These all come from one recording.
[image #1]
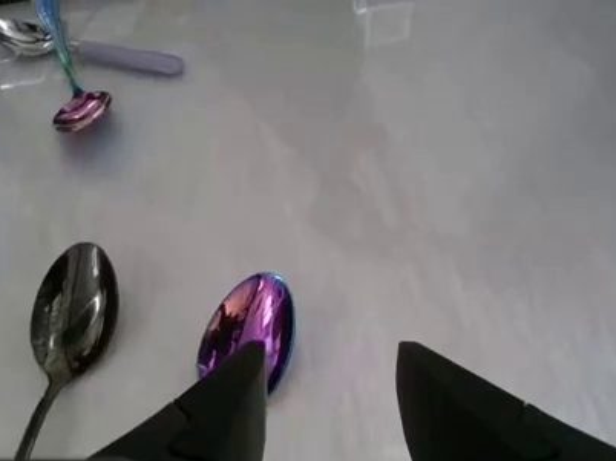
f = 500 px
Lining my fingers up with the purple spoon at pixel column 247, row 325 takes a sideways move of 2.9 cm left.
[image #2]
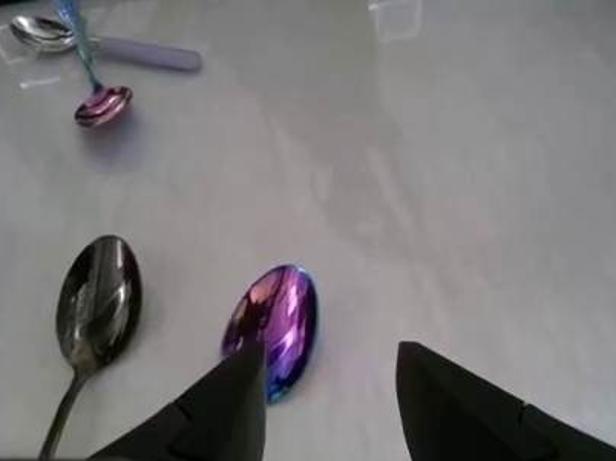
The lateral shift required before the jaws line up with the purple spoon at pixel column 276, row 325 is 1.6 cm left.
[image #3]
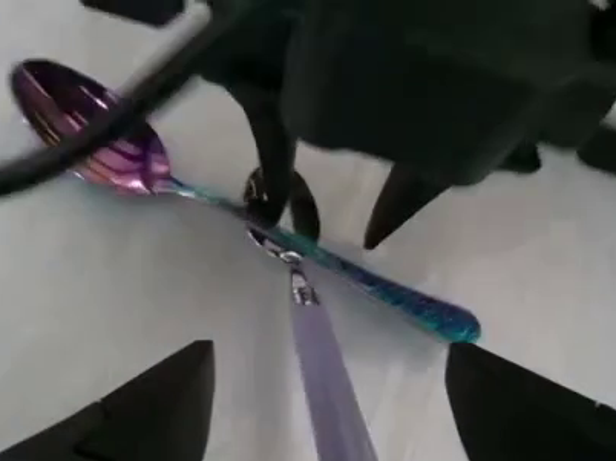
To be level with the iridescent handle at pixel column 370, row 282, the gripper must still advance 9.8 cm.
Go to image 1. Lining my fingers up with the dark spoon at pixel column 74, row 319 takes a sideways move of 11.2 cm left.
